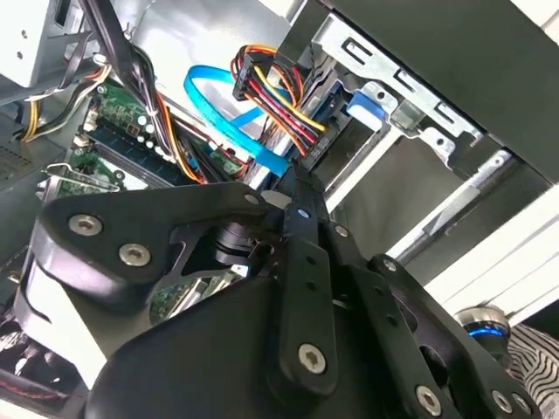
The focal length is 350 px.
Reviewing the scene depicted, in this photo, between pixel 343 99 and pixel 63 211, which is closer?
pixel 63 211

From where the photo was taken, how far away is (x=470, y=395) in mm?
85

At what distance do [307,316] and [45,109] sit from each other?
14.08 inches

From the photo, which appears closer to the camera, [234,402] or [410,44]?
[234,402]

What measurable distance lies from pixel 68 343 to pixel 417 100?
0.14 m

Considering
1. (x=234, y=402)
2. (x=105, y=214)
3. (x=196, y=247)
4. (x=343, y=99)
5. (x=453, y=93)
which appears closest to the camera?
(x=234, y=402)

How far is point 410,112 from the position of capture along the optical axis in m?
0.16

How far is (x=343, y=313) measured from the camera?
9.2 cm

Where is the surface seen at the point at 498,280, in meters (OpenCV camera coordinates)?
(0.252, 0.085, 0.392)

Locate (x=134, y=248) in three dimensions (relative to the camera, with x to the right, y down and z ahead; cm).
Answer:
(-3.1, 0.9, 7.5)

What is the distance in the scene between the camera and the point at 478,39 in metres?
0.12

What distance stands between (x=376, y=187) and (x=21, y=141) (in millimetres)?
332

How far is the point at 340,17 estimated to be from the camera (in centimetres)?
12.8

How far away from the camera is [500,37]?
0.403 feet

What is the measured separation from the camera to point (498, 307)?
1.350 ft

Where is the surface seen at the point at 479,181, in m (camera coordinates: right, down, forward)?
(0.092, -0.012, 0.157)

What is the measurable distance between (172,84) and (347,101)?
0.21 m

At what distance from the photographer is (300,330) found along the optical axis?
0.229 ft

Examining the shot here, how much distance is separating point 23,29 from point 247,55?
3.78 inches

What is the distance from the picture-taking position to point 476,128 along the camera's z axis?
0.473ft

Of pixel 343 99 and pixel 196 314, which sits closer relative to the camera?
pixel 196 314

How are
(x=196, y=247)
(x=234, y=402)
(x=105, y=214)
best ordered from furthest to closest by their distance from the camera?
(x=196, y=247), (x=105, y=214), (x=234, y=402)

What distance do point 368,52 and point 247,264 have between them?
92mm
